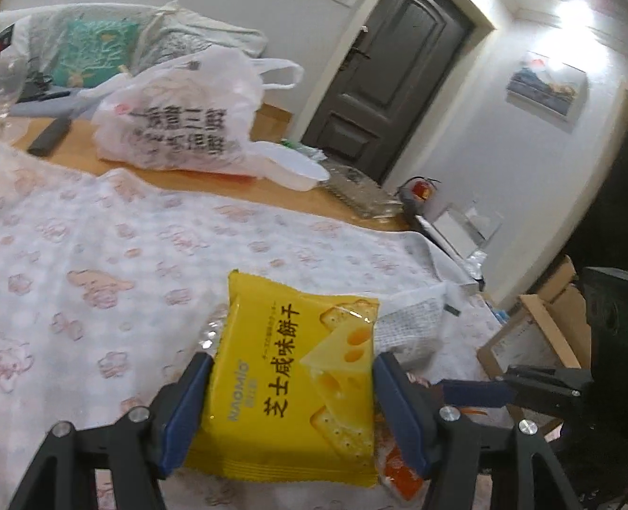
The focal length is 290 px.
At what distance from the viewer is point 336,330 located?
0.417 ft

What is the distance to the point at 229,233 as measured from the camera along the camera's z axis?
284 mm

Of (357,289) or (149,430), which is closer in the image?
(149,430)

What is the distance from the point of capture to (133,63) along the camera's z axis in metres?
0.97

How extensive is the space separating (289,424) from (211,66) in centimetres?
33.5

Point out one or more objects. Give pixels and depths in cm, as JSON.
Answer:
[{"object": "yellow cheese-cracker packet", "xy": [296, 387], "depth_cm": 10.5}, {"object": "patterned tablecloth", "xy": [58, 263], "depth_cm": 14.6}, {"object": "dark door", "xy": [390, 69], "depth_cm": 176.8}]

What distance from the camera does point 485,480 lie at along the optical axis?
0.17 metres

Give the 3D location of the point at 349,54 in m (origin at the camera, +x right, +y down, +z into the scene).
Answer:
(0.267, -1.372, 1.625)

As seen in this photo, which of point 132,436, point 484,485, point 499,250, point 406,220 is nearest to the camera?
point 132,436

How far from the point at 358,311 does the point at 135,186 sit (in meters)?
0.26

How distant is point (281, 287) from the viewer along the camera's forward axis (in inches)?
5.47

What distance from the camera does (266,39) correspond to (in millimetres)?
1195

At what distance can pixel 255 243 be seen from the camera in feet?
0.95

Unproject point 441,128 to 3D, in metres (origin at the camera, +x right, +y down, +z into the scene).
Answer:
(0.997, -0.998, 1.955)

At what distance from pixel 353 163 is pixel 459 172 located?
832 mm

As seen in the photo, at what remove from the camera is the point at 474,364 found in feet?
1.02

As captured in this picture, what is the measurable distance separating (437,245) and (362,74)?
5.811 feet

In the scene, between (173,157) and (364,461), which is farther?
(173,157)
